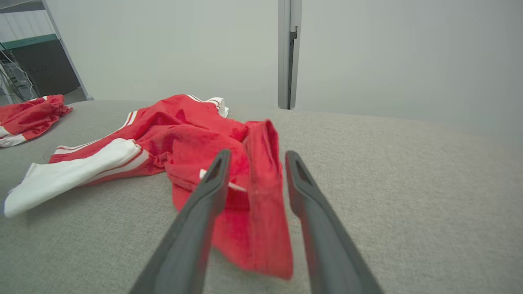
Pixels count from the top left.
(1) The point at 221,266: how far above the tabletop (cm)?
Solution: 0.0
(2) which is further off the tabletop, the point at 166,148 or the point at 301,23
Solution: point at 301,23
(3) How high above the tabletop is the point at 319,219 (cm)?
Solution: 10.8
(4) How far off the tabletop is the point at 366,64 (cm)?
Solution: 3.5
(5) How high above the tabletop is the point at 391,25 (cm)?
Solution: 13.5
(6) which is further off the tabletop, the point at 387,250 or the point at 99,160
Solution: point at 99,160
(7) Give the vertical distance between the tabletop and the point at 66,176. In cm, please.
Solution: 3.2
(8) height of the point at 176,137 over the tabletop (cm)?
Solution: 5.1
